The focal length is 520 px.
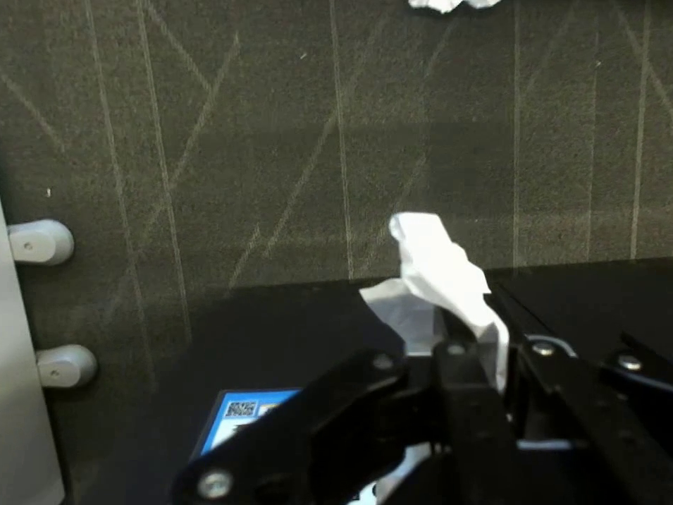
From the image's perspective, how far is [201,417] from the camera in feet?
1.604

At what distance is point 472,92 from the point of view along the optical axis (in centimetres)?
87.9

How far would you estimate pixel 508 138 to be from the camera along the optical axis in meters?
0.895

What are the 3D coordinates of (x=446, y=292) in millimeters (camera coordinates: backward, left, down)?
(-152, -33, 12)

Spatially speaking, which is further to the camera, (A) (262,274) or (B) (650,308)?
(A) (262,274)

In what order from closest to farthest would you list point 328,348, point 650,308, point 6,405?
point 328,348
point 650,308
point 6,405

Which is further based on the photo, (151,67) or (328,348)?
(151,67)

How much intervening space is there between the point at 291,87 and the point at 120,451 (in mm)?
630

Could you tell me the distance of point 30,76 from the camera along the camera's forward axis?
87.9 centimetres

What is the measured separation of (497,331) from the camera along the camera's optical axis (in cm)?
14.3

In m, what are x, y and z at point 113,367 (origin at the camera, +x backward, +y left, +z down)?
(-0.987, 0.408, 0.213)

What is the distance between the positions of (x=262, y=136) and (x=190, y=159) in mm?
129

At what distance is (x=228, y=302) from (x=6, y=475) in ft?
1.389

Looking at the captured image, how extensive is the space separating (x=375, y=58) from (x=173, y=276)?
0.522m

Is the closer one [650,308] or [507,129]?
[650,308]

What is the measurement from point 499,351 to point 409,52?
0.814 m

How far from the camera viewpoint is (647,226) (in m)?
0.931

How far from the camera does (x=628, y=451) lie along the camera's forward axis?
0.268 feet

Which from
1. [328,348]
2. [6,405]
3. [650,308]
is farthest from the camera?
[6,405]

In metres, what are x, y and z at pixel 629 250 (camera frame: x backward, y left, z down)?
(-0.940, -0.555, -0.005)

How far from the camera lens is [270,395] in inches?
20.37

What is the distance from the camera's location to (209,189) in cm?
91.7

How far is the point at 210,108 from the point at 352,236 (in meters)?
0.323
